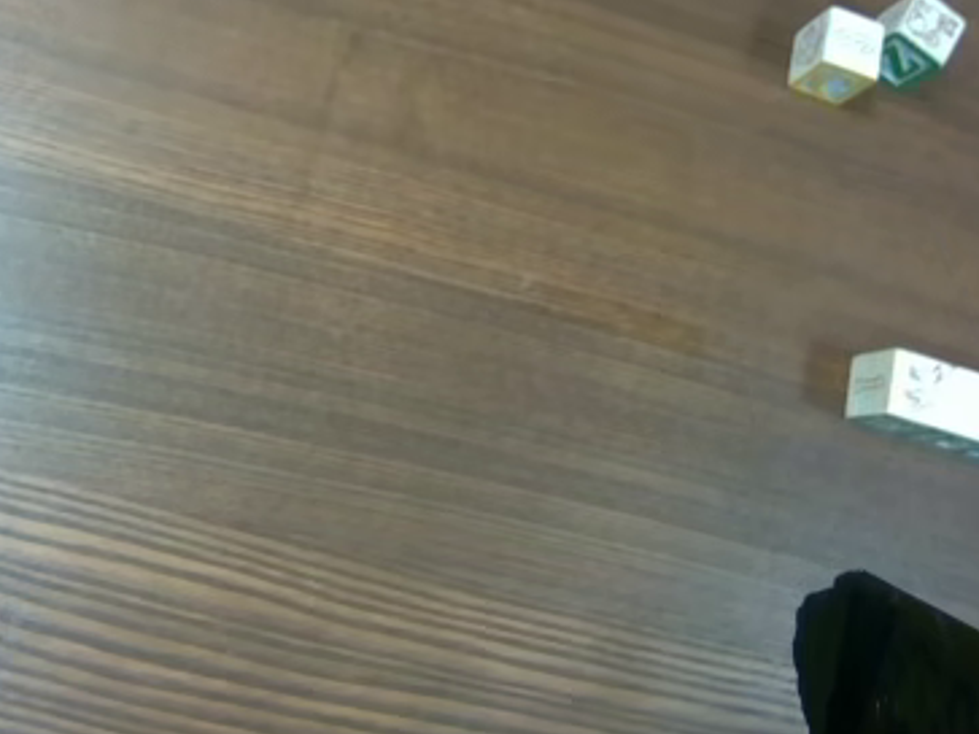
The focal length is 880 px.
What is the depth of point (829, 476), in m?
0.395
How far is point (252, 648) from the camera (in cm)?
33.3
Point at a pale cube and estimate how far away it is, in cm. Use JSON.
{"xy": [926, 25], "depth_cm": 42.0}
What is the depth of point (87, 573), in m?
0.327
